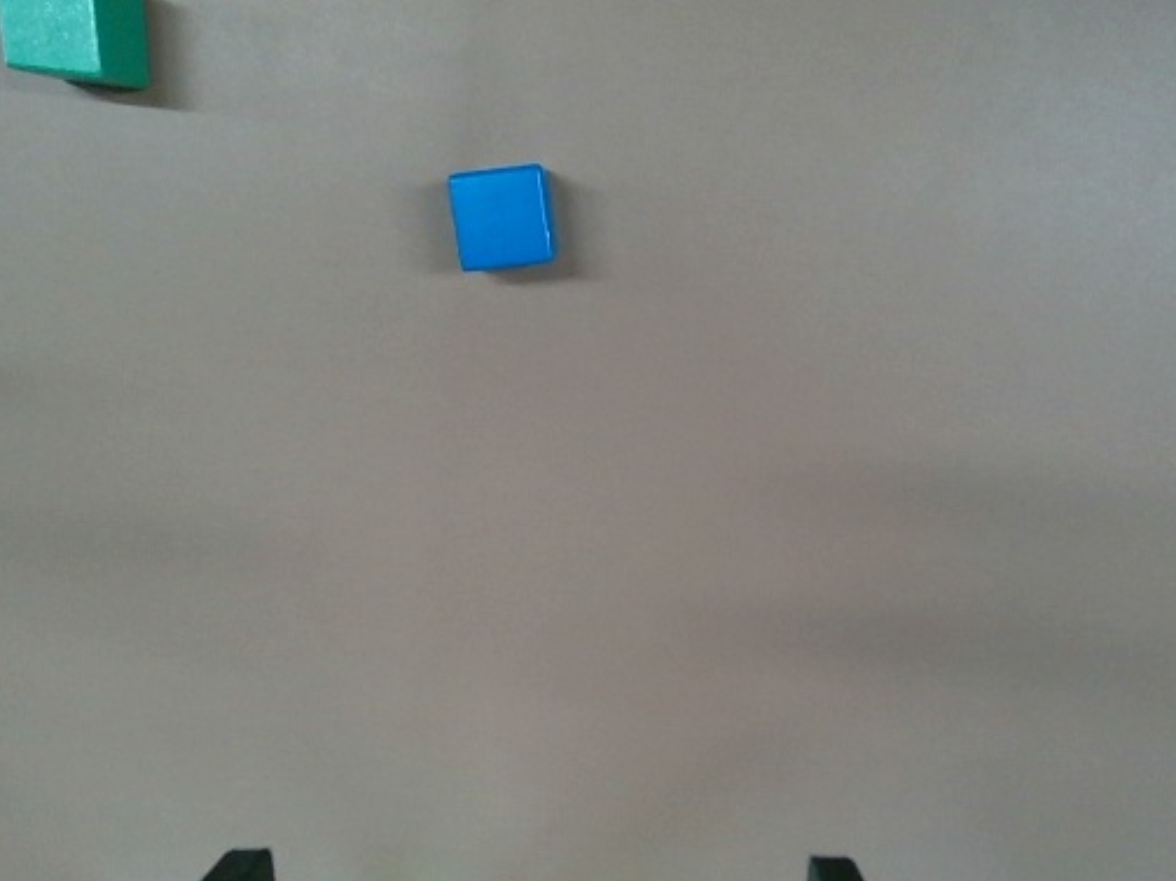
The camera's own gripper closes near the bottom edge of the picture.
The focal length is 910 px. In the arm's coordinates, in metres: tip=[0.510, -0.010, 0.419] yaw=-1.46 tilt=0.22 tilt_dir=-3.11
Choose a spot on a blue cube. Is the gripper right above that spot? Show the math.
Blue cube: at (503, 211)
Where the gripper would land: (597, 422)
Error right in the image ≈ -0.046 m
Error up in the image ≈ 0.123 m
Image right, in the arm's axes = (cos(yaw), sin(yaw)) = (cos(-1.46), sin(-1.46)) = (0.111, -0.994)
Image up, in the arm's axes = (-sin(yaw), cos(yaw)) = (0.994, 0.111)
Move = error right × image right + error up × image up = -0.046 × (0.111, -0.994) + 0.123 × (0.994, 0.111) = (0.117, 0.059) m
New position = tip + move = (0.510, -0.010) + (0.117, 0.059) = (0.627, 0.049) m
Length of the move = √(0.117² + 0.059²) = 0.131 m
Lined up (within 0.02 m)? 0.131 ≥ 0.02, so no
